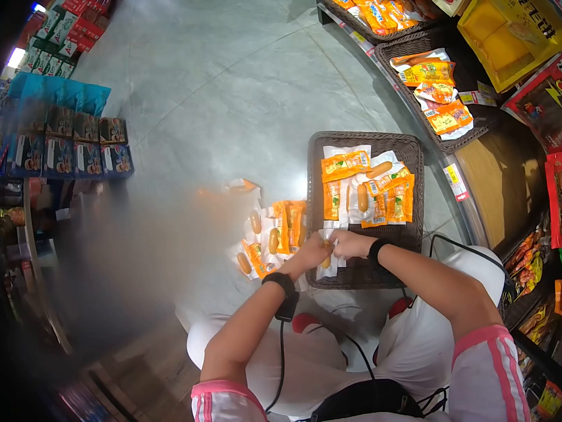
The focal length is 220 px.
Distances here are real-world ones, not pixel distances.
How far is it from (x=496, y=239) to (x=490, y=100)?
1.261 feet

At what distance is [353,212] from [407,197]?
0.145m

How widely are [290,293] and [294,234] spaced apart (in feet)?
0.624

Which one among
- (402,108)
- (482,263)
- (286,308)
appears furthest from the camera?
(402,108)

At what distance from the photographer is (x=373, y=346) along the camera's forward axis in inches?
23.19

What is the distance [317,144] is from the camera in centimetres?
51.4

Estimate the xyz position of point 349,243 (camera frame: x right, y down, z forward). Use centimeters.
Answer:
(13.3, 6.4, 40.7)

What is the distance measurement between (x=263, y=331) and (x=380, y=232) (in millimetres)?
407

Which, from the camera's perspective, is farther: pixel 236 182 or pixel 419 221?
pixel 236 182

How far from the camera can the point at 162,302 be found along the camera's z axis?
2.397 feet

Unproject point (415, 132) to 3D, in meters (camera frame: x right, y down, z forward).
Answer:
(0.381, -0.224, 0.503)

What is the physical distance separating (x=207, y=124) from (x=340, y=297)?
679 mm

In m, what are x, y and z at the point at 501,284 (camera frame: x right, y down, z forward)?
(0.375, 0.138, 0.208)

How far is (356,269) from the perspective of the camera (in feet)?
1.772

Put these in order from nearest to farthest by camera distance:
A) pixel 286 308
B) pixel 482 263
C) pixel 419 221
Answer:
pixel 482 263
pixel 286 308
pixel 419 221

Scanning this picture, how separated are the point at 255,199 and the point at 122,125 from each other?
71.8cm

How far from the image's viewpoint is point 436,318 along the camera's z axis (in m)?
0.253

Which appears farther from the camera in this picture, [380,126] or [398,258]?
[380,126]

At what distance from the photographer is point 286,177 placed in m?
0.601

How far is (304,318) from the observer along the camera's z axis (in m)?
0.614

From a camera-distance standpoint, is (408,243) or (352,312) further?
(352,312)

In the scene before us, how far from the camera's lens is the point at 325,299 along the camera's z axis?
590mm

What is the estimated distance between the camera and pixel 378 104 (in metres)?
0.521
